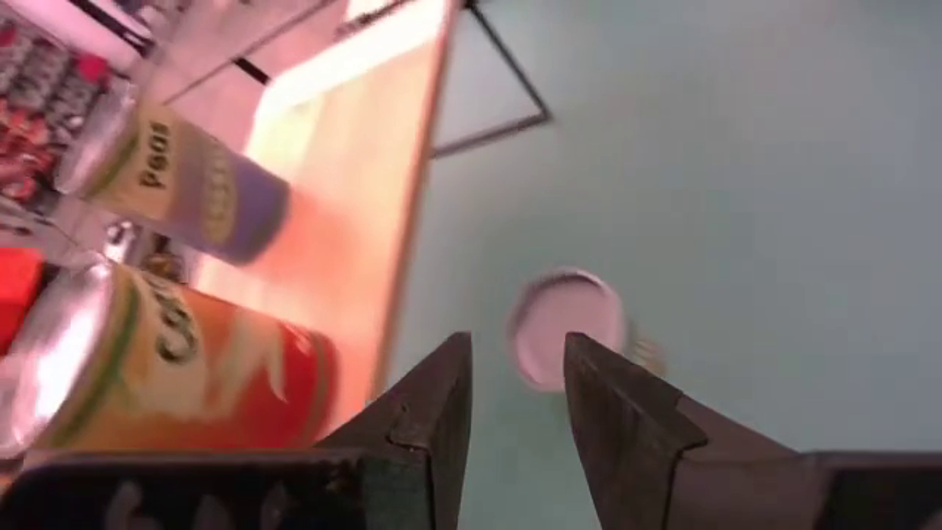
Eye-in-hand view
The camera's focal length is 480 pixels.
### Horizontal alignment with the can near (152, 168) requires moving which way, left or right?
Left.

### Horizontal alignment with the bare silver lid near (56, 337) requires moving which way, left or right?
Left.

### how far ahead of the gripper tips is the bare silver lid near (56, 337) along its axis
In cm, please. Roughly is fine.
5 centimetres.

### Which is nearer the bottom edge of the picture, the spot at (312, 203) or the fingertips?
The fingertips.

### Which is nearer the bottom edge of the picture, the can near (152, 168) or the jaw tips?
The jaw tips.

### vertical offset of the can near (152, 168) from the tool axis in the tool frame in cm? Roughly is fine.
2 centimetres up.

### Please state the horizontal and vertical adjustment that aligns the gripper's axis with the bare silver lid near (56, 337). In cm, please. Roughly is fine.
15 centimetres left and 2 centimetres down.

